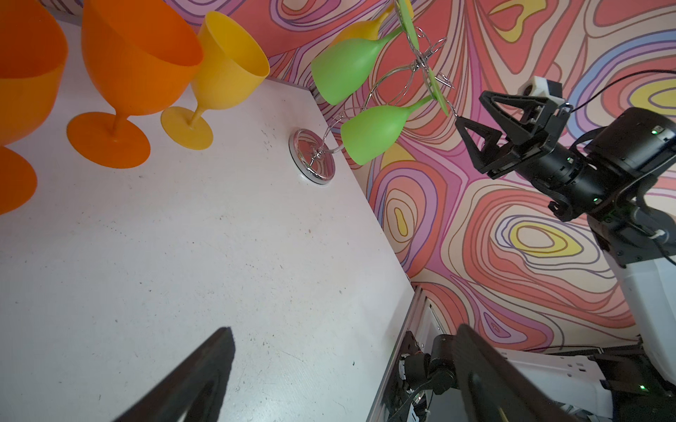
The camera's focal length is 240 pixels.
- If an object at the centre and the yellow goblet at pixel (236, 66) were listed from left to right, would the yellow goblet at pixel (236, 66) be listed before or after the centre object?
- Before
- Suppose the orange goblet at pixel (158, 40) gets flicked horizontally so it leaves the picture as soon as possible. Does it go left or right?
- Left
